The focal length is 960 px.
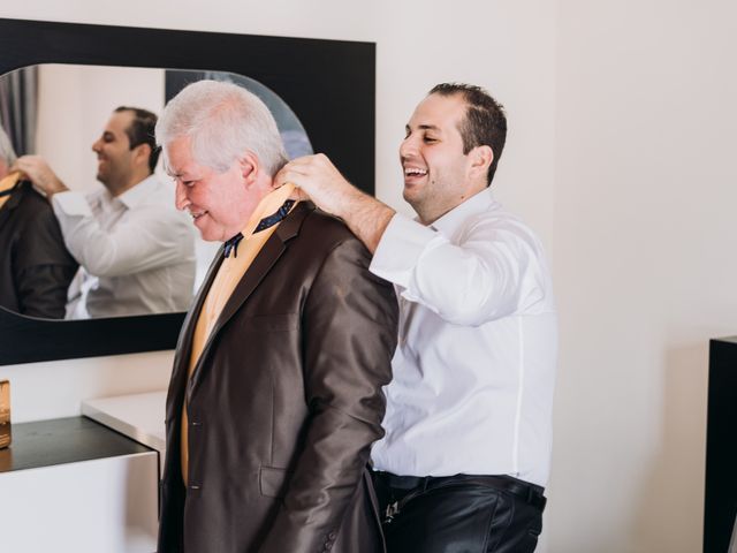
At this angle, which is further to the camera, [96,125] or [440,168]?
[96,125]

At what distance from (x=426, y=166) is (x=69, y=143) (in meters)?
1.17

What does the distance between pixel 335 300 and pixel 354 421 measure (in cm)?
21

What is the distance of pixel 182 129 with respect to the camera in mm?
1770

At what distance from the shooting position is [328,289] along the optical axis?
1.66 meters

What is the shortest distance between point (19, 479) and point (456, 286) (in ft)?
4.03

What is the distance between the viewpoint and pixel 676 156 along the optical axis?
3195mm

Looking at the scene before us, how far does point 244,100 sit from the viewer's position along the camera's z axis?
1781 millimetres

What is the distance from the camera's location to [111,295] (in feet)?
9.38

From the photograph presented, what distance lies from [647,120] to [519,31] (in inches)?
25.1

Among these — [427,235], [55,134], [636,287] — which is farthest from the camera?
[636,287]

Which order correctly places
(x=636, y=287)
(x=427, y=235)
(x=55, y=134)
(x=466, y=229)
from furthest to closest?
(x=636, y=287)
(x=55, y=134)
(x=466, y=229)
(x=427, y=235)

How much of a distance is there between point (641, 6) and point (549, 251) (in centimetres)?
97

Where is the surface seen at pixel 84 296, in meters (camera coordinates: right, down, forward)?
(-0.83, 0.06, 2.82)

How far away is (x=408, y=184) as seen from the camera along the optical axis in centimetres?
217

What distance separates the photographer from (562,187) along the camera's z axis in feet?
12.1

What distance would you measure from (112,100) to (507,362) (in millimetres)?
1483

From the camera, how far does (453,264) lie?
1695 millimetres

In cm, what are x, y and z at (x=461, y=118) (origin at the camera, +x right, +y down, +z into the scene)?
(21, -35, 215)

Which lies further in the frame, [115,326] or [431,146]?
[115,326]

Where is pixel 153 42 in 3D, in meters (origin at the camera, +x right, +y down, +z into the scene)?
(-0.64, -0.70, 2.86)

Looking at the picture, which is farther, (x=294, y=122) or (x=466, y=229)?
(x=294, y=122)

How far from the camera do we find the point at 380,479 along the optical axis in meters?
2.10
